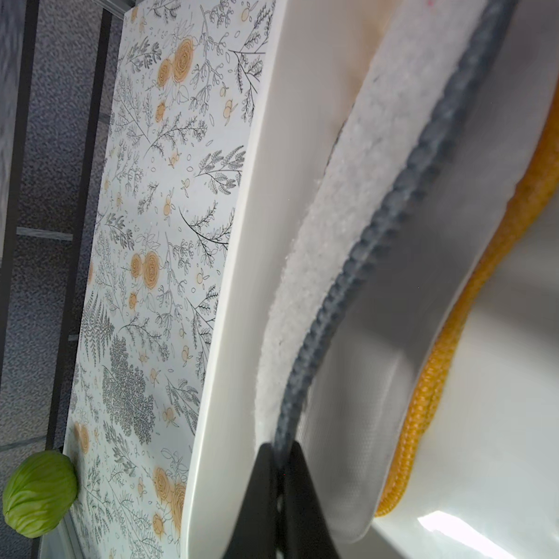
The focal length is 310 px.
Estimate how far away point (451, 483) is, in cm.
13.3
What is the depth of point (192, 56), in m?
0.303
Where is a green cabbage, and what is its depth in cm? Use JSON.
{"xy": [41, 487], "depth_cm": 43.1}
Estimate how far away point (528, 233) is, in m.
0.115
